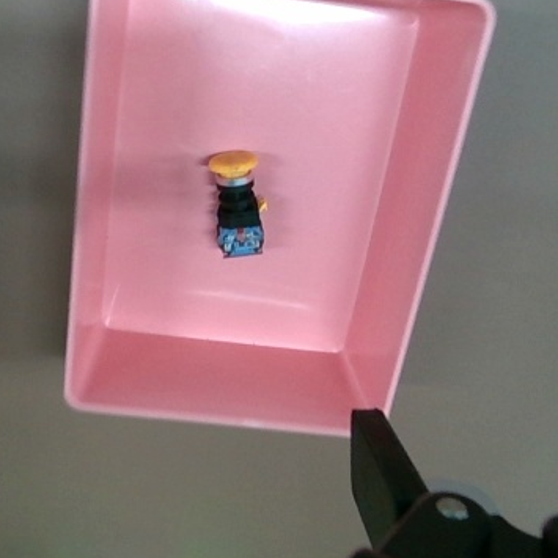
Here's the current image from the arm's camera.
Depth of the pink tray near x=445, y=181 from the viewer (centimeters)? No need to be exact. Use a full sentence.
From the viewpoint of this photo, the pink tray near x=445, y=181 is 39 cm away.
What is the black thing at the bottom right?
Part of the gripper
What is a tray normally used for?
Holding or carrying things
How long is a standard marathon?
About 42.2 kilometres
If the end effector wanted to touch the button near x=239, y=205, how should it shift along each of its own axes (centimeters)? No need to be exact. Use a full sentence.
The gripper-frame move from the fingertips to the button near x=239, y=205 is 3 cm right, 2 cm up and 31 cm forward.
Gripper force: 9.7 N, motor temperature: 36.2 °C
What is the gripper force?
The gripper force is 9.7 N.
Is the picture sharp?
It is a little soft and grainy, but the main shapes are clear.
